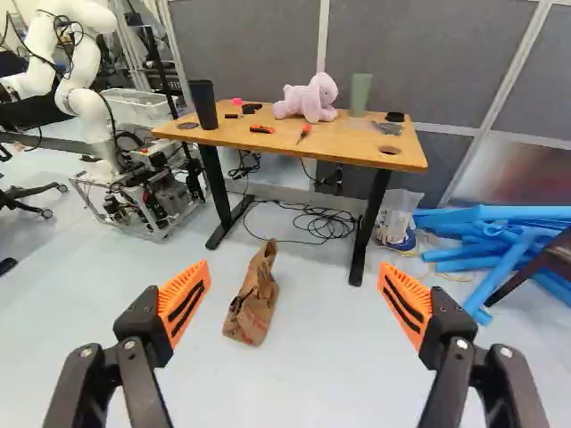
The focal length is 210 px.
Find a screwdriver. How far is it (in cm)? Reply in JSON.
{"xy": [304, 134], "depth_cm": 85.6}
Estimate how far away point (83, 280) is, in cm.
113.3
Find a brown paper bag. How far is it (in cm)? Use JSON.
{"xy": [248, 318], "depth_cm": 78.1}
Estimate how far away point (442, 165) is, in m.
1.24
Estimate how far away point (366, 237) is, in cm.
116.8
